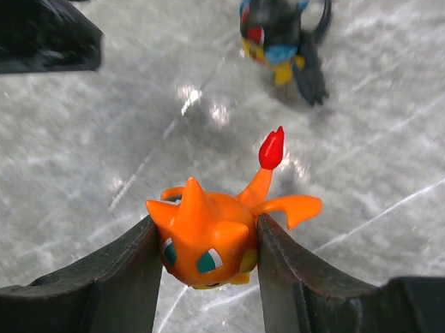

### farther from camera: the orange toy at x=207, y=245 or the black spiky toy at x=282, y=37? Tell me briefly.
The black spiky toy, it's more distant.

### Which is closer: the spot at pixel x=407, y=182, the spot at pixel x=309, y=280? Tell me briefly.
the spot at pixel x=309, y=280

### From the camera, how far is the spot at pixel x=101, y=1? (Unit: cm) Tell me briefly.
28.3 cm, roughly.

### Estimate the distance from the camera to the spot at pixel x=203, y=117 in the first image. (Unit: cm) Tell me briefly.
It's about 23.6 cm away.

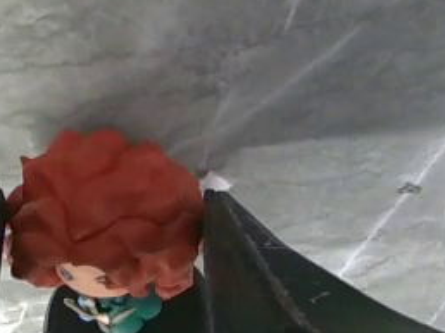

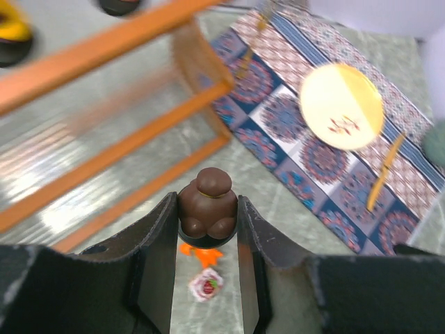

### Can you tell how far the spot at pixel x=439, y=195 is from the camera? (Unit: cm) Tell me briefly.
61.3 cm.

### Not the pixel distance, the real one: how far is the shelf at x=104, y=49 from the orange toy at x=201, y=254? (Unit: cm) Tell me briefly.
Somewhere around 34.0 cm.

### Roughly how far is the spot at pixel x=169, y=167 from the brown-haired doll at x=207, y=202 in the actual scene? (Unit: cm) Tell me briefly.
The distance is about 37.9 cm.

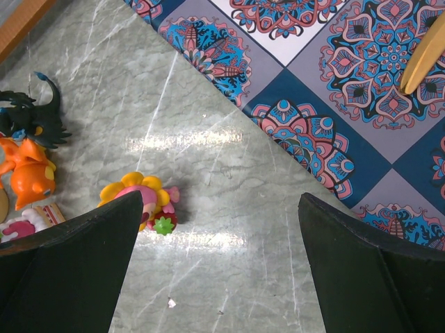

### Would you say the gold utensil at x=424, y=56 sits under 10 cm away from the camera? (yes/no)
No.

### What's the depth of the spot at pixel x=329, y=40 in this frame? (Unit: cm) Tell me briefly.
22.2 cm, roughly.

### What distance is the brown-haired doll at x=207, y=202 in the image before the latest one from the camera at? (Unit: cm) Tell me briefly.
14.1 cm, roughly.

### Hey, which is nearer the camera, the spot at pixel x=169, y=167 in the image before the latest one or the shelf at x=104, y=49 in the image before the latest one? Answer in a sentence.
Pretty sure it's the shelf at x=104, y=49 in the image before the latest one.

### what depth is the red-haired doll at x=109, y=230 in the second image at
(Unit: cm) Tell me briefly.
Looks like 13.3 cm.

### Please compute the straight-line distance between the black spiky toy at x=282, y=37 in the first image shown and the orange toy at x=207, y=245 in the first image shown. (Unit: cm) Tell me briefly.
Close to 11.8 cm.

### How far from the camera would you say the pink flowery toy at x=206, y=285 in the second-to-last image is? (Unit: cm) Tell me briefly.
It's roughly 45.5 cm from the lens.

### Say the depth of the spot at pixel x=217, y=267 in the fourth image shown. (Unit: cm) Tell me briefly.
I'd estimate 24.9 cm.

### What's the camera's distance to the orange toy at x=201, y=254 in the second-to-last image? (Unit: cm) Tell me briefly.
45.6 cm, roughly.

